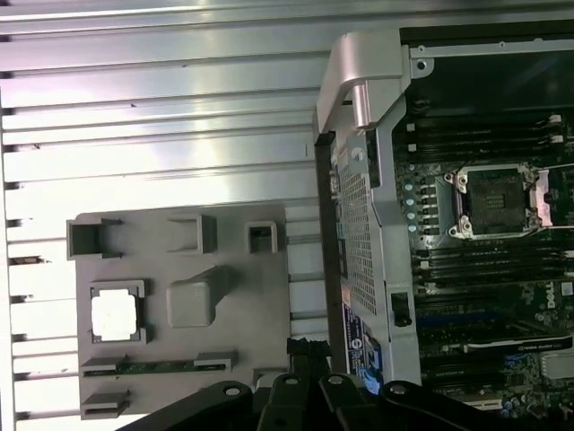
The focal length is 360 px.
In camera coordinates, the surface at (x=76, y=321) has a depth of 36.2 centimeters.
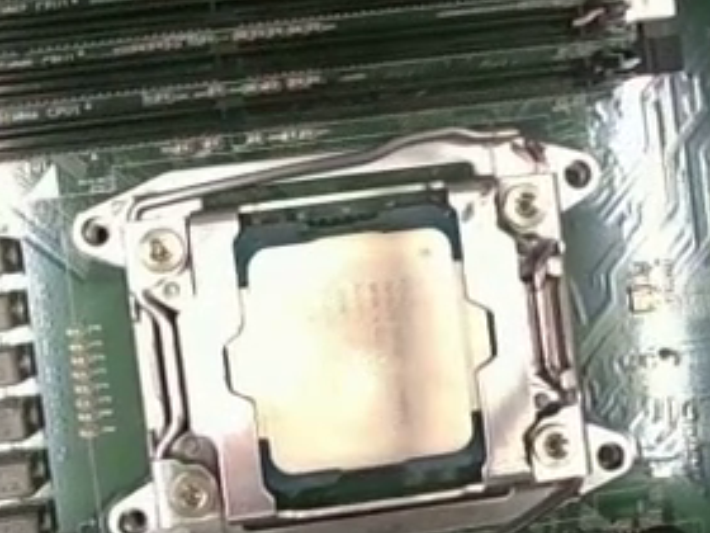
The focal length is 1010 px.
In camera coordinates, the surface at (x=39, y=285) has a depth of 19.4 centimeters.
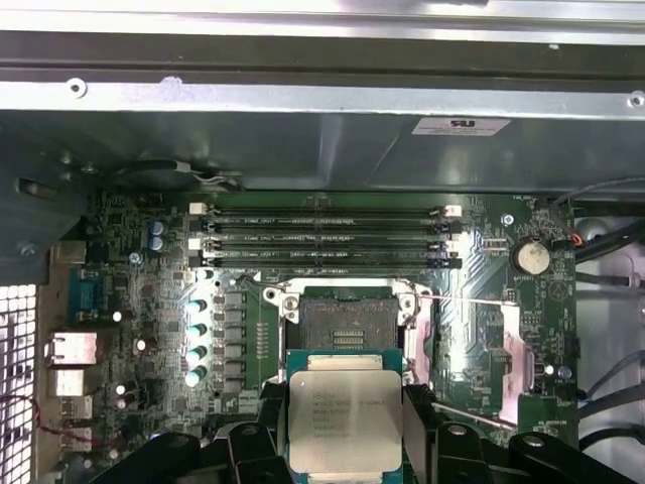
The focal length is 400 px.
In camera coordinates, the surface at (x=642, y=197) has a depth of 25.9 centimeters.
